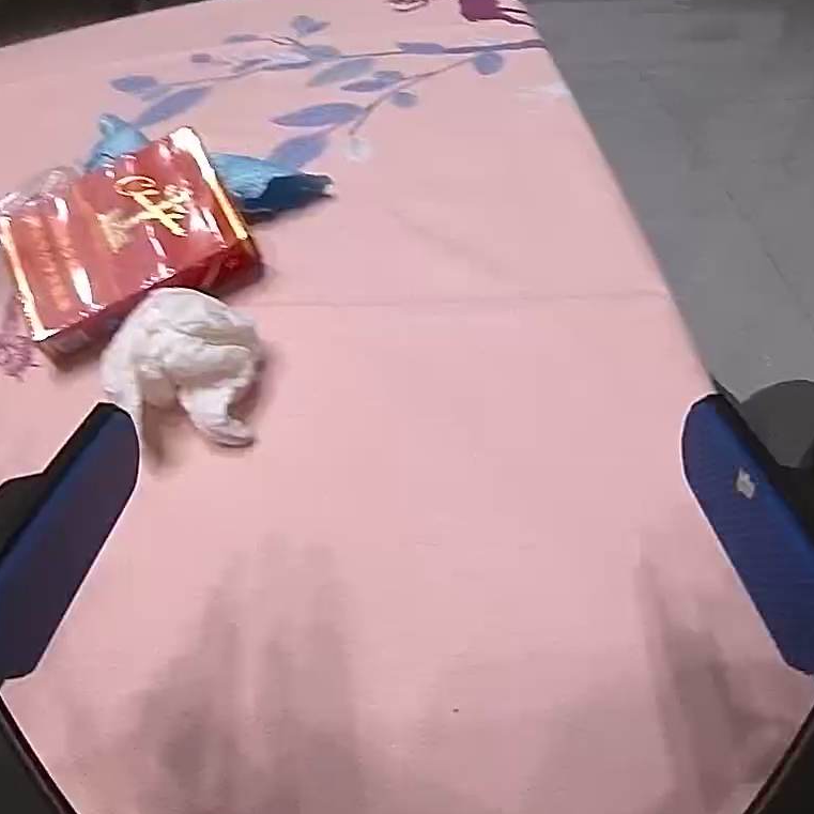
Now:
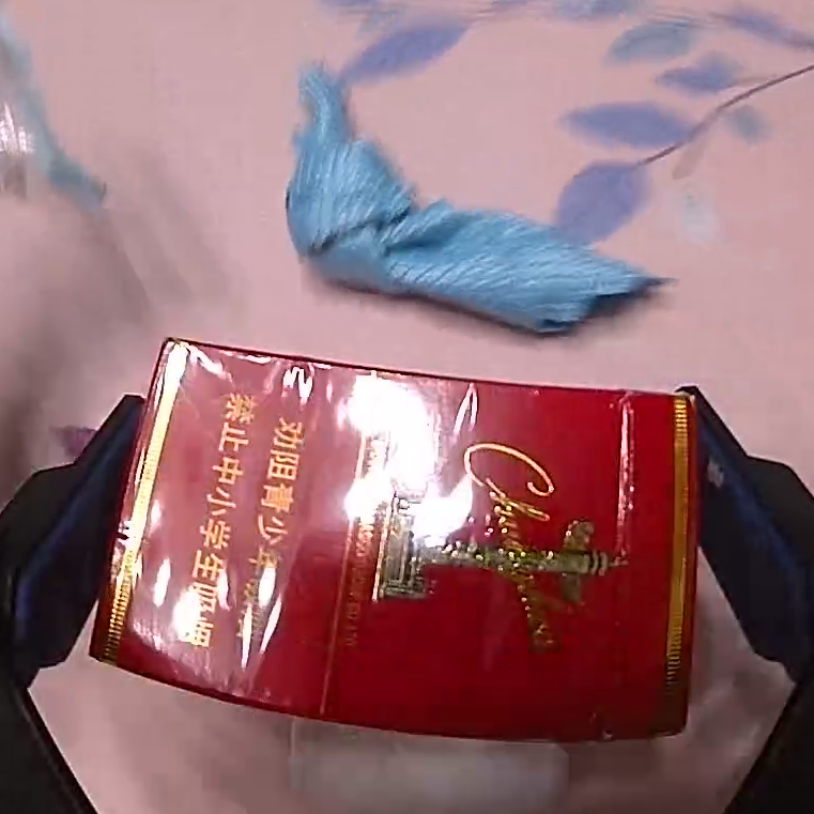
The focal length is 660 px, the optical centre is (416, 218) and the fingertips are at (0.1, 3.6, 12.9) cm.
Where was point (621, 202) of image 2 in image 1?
[308, 152]
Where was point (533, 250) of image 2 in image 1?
[238, 167]
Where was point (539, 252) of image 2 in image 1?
[242, 168]
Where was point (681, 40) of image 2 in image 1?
[366, 65]
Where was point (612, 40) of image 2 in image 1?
[315, 74]
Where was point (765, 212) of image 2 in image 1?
[411, 138]
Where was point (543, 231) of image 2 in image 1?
[245, 158]
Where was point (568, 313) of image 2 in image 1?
[258, 191]
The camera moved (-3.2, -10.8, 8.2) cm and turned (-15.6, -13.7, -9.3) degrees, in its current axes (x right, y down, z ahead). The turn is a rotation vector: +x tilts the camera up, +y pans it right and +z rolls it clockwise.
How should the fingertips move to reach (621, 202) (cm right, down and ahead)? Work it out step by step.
Match in image 1: (308, 152)
Lens distortion: small
Without the rotation = (308, 152) rotated by (15.6, 13.7, 9.3) degrees = (493, -43)
Parallax in y = -43 − 202 = -245 px
Pixels from centre = -43 − 218 = -261 px
Depth = (focal length × move down − pixels from centre × move ahead) ÷ parallax = (660 × (-10.8) − (-261) × 8.2) ÷ (-245) = (-7128 − (-2140.2)) ÷ (-245) = -4987.8 ÷ (-245) = 20.4 cm
Right of the camera ≈ 6.6 cm
Down from the camera ≈ -0.5 cm
Offset = (right, down, depth) − fingertips = (6.6, -0.5, 20.4) − (0.1, 3.6, 12.9) = (6.5, -4.1, 7.5) cm
Between the fingers? no
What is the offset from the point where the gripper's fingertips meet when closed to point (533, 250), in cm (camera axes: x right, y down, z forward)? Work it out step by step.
Match in image 1: (238, 167)
Lens distortion: small
Without the rotation = (238, 167) rotated by (15.6, 13.7, 9.3) degrees = (420, -34)
Parallax in y = -34 − 250 = -284 px
Pixels from centre = -34 − 218 = -252 px
Depth = (focal length × move down − pixels from centre × move ahead) ÷ parallax = (660 × (-10.8) − (-252) × 8.2) ÷ (-284) = (-7128 − (-2066.4)) ÷ (-284) = -5061.6 ÷ (-284) = 17.8 cm
Right of the camera = (x − centre x) × depth ÷ focal length = (533 − 416) × 17.8 ÷ 660 = 3.2 cm
Down from the camera = (y − centre y) × depth ÷ focal length = (250 − 218) × 17.8 ÷ 660 = 0.9 cm
Offset = (right, down, depth) − fingertips = (3.2, 0.9, 17.8) − (0.1, 3.6, 12.9) = (3.1, -2.7, 4.9) cm
Between the fingers? no
